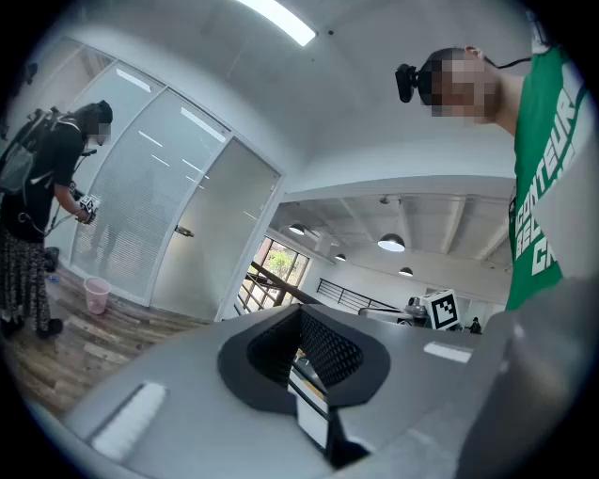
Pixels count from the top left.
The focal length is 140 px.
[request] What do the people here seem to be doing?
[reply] Working with or testing handheld devices
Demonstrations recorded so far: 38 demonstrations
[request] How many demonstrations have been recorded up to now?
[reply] So far, 38 demonstrations have been recorded.
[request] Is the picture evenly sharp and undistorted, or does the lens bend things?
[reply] Strong fisheye distortion, dark corners
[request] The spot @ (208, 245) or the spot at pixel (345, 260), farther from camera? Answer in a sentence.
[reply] Ranking the spot @ (208, 245) and the spot at pixel (345, 260) by depth, the farther comes out as the spot at pixel (345, 260).
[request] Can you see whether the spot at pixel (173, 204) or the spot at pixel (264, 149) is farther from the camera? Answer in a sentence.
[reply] In terms of distance to the camera, between the spot at pixel (173, 204) and the spot at pixel (264, 149) the larger belongs to the spot at pixel (264, 149).
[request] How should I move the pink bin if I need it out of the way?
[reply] Grip it by the rim and lift it upright so nothing inside spills.
